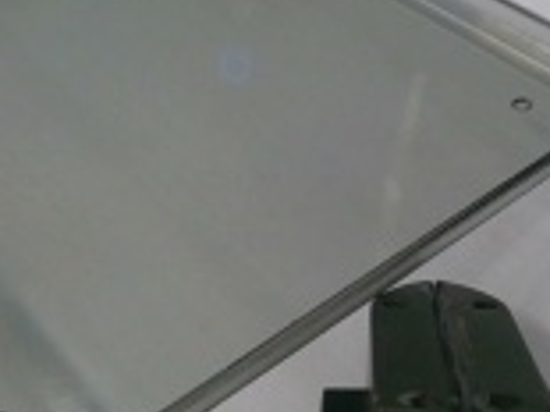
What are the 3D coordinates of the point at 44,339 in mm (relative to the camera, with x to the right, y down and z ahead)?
(-40, 23, 137)

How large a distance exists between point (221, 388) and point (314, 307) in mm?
20

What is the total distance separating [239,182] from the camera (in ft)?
0.476

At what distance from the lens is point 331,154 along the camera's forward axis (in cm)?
14.3

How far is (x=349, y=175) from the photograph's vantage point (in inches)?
5.47

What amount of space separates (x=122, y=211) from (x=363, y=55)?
5.6cm

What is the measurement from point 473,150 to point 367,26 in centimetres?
4.0

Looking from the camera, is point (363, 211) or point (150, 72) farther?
point (150, 72)

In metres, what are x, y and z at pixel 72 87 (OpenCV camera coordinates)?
(-0.043, -0.025, 0.174)

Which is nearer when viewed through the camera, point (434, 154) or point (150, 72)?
point (434, 154)

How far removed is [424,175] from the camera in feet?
0.440

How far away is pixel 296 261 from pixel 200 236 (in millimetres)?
19

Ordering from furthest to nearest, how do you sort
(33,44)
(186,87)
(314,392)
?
(33,44), (186,87), (314,392)

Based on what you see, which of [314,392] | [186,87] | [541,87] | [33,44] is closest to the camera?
[314,392]

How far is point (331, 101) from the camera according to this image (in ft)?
0.494

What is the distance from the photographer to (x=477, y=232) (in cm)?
12.5

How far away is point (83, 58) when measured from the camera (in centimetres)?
17.9

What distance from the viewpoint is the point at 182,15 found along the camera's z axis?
0.178 m

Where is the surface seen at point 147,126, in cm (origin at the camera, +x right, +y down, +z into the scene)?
(-2.5, -1.6, 16.1)

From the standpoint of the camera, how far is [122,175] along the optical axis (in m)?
0.155

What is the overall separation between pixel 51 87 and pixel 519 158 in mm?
102

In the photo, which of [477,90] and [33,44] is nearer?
[477,90]

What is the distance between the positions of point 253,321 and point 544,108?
0.208ft
